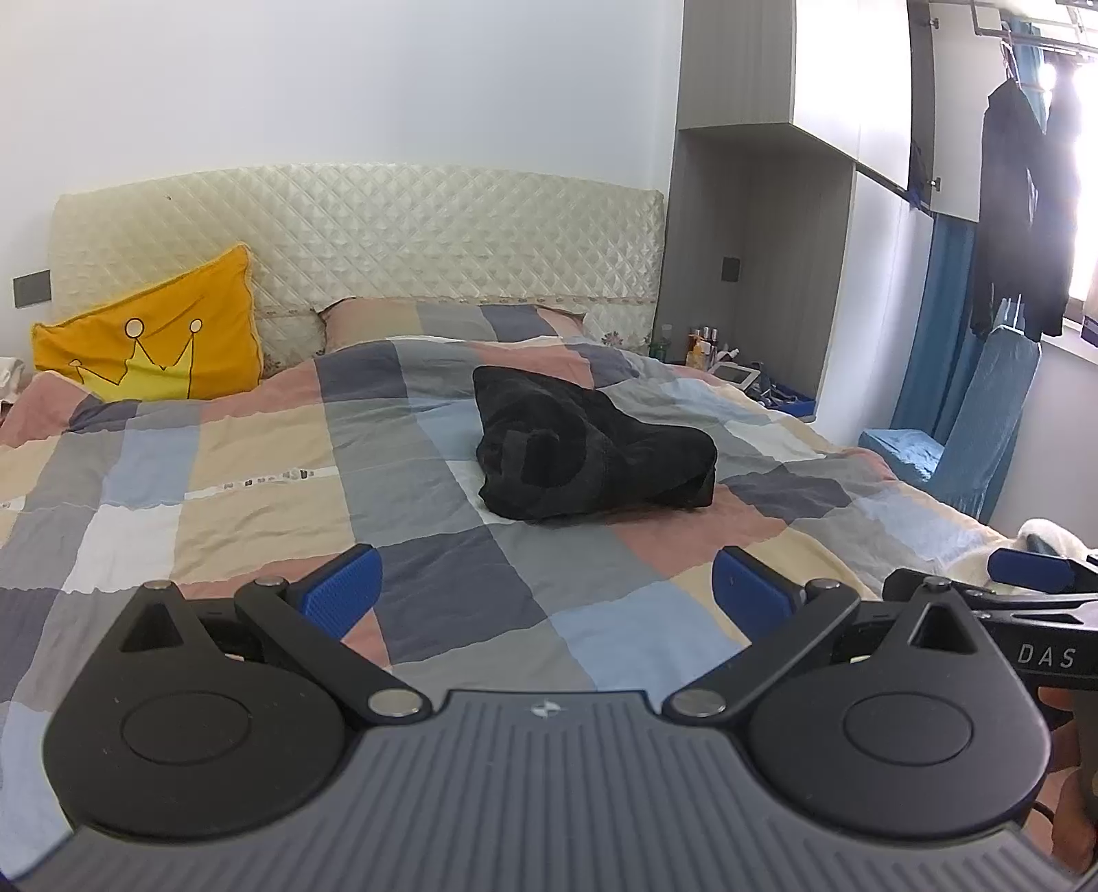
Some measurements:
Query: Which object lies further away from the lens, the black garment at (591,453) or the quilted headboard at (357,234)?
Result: Probably the quilted headboard.
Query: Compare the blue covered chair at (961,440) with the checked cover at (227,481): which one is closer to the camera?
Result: the checked cover
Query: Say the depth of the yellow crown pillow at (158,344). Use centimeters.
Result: About 92.7 cm.
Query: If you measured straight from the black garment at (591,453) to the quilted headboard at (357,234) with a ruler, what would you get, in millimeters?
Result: The distance is about 942 mm.
